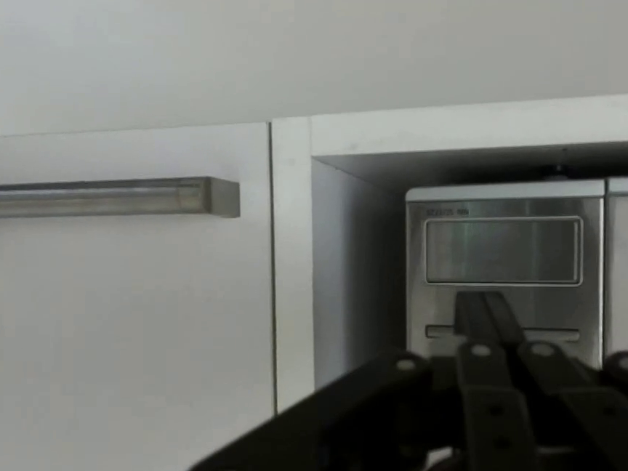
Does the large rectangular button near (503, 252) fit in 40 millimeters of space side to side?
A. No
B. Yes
B. Yes
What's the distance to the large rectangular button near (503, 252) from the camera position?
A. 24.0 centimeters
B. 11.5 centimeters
A. 24.0 centimeters
